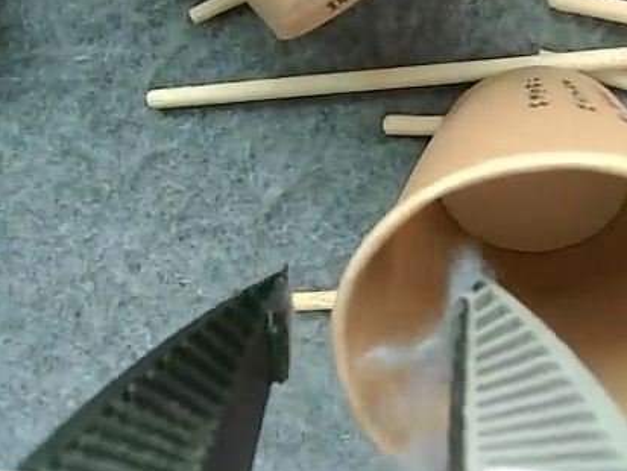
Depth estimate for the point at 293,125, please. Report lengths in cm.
19.9 cm
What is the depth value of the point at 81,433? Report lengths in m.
0.091 m
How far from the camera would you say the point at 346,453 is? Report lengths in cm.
22.4 cm
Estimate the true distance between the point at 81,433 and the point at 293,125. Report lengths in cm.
12.5 cm
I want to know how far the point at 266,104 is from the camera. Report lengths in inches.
7.9 in
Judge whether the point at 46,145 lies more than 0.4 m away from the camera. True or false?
False
